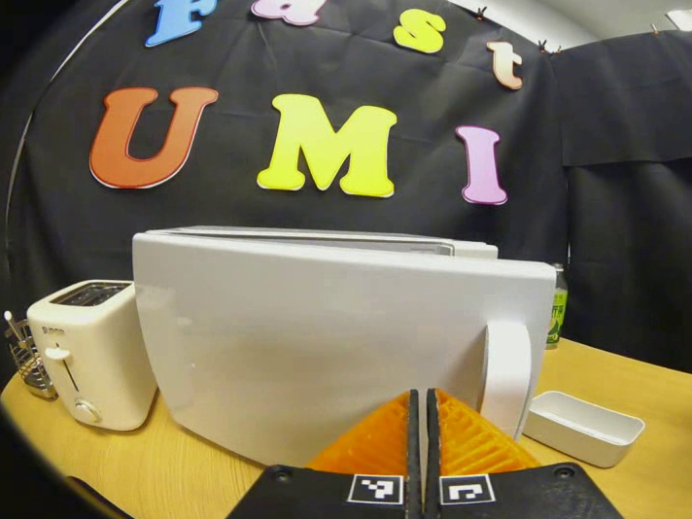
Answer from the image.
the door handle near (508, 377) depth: 11.4 cm.
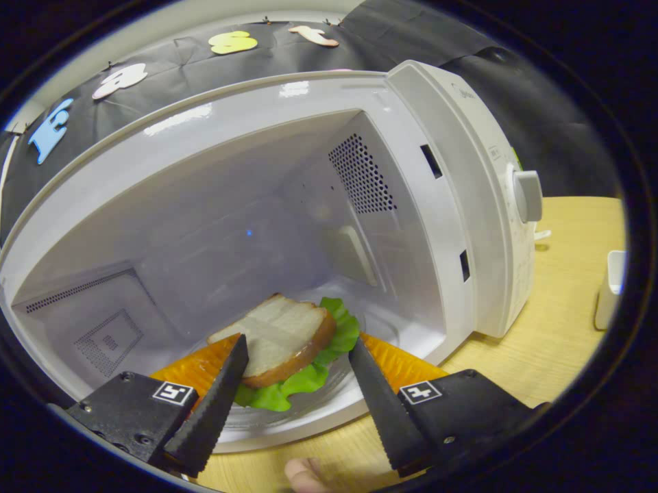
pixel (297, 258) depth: 32.6 cm.
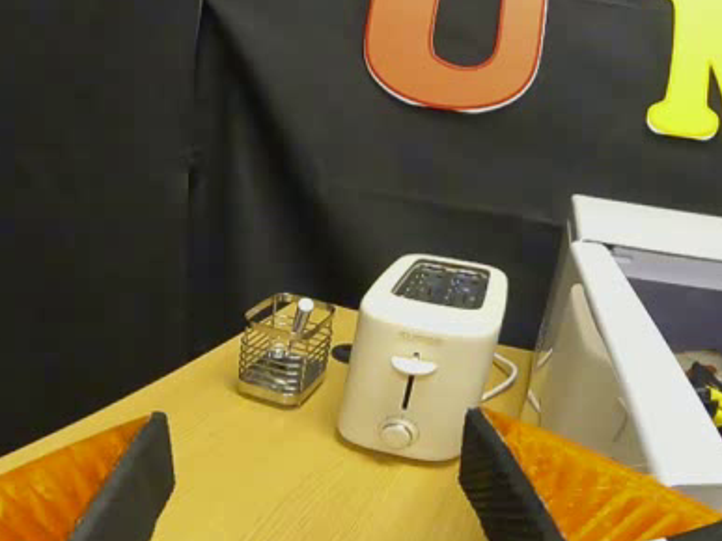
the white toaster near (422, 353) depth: 46.0 cm.
